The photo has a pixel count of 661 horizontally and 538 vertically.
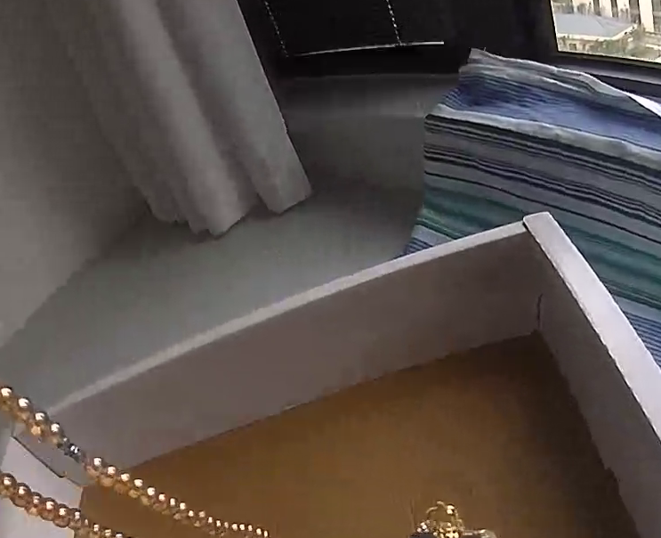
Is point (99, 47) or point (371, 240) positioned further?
point (99, 47)

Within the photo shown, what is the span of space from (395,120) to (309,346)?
0.942ft

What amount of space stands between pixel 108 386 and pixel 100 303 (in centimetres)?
40.9

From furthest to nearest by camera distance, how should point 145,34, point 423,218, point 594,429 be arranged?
point 145,34 > point 423,218 > point 594,429

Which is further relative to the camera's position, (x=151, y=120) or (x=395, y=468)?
(x=151, y=120)

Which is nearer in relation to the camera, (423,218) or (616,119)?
(616,119)

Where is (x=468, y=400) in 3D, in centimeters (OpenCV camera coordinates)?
(9.8, 9.3, 37.5)

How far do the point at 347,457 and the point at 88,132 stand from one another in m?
0.770

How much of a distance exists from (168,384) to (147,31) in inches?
17.04

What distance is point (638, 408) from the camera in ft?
0.716

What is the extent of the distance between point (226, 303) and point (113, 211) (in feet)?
1.509

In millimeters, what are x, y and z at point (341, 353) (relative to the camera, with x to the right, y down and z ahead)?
(8, 62, 404)

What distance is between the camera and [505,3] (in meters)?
0.505

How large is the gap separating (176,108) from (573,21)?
0.463 meters

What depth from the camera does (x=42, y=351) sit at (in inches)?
29.48

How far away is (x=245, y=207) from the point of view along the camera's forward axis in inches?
29.81

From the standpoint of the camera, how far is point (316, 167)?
72.3 cm

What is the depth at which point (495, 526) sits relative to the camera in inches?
11.49

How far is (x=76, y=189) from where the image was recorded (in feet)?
2.919

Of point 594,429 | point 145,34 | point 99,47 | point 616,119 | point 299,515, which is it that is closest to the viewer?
point 594,429

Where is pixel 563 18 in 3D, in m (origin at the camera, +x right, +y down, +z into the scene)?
(0.223, -0.279, 0.500)

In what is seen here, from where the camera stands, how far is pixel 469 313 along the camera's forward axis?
0.390 m

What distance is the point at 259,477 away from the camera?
0.394m
